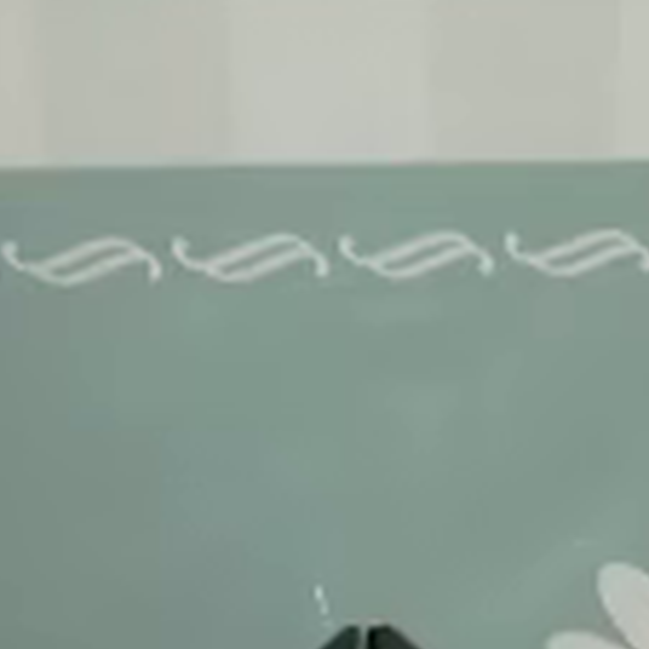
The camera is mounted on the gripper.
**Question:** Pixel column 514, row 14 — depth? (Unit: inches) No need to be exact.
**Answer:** approx. 11 inches

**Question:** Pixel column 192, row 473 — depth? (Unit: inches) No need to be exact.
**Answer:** approx. 12 inches

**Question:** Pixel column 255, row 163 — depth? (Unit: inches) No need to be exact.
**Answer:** approx. 11 inches

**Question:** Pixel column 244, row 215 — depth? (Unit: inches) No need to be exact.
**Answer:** approx. 11 inches

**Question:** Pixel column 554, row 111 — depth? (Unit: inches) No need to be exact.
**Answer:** approx. 11 inches

